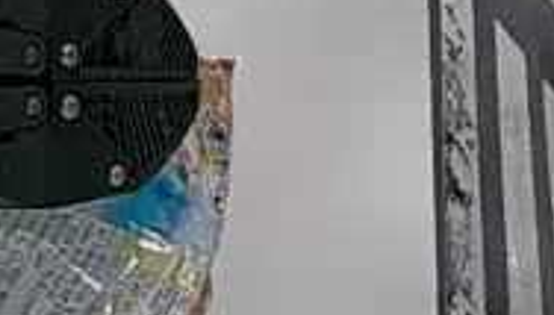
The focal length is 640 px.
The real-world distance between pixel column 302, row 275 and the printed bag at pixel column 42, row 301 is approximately 21.1 centimeters.
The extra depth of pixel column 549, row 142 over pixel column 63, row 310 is 371.6 centimeters.
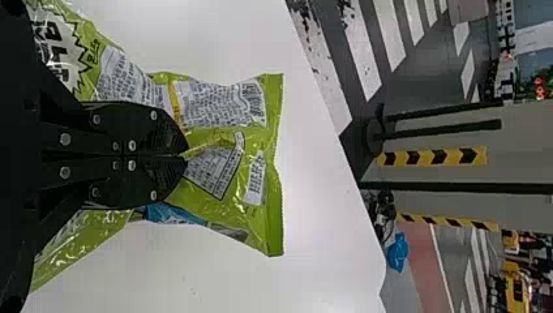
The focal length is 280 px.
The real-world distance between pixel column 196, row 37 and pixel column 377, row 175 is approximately 237.9 centimeters.
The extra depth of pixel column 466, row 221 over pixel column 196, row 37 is 193.8 centimeters.
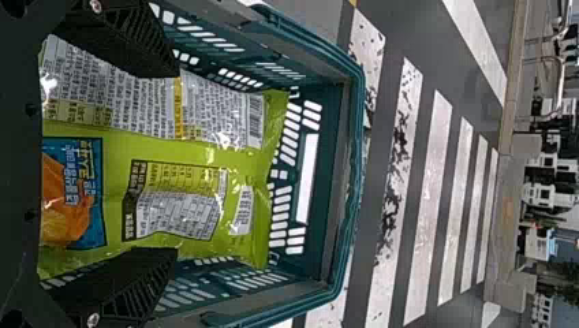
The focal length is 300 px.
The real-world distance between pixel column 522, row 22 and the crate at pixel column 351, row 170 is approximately 689.6 centimeters.
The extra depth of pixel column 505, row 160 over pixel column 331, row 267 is 511.0 centimeters.
